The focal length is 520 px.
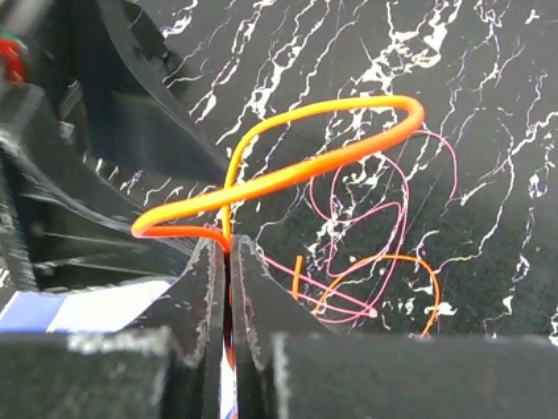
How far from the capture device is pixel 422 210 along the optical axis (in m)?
0.460

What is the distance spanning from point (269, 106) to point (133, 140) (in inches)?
12.03

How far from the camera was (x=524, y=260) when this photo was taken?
427 millimetres

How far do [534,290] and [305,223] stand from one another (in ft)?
0.626

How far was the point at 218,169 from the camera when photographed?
0.833ft

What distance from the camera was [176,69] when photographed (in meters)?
0.580

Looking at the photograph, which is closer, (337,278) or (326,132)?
(337,278)

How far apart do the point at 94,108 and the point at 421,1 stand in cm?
41.1

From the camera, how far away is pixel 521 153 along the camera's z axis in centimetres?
45.3

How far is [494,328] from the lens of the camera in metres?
0.417

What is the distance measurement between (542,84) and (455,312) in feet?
0.711

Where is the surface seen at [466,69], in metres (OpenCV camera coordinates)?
(0.174, -0.132, 0.490)

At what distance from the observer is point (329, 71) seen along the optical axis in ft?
1.731

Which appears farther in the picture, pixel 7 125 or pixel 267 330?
pixel 7 125

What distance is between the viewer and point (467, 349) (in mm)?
36

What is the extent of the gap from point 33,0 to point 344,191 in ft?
1.155

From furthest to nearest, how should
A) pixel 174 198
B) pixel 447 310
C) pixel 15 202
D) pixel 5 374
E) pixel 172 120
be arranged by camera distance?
pixel 174 198
pixel 447 310
pixel 172 120
pixel 15 202
pixel 5 374

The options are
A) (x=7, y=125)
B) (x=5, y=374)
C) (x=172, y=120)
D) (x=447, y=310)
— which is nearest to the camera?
(x=5, y=374)

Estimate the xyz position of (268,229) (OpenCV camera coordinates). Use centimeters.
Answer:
(-1.1, 1.9, 48.9)

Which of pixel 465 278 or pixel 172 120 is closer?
pixel 172 120

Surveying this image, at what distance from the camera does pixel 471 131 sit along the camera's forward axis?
0.470 metres

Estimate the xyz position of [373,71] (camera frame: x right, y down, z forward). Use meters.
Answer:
(0.093, -0.137, 0.514)

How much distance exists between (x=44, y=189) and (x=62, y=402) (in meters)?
0.144
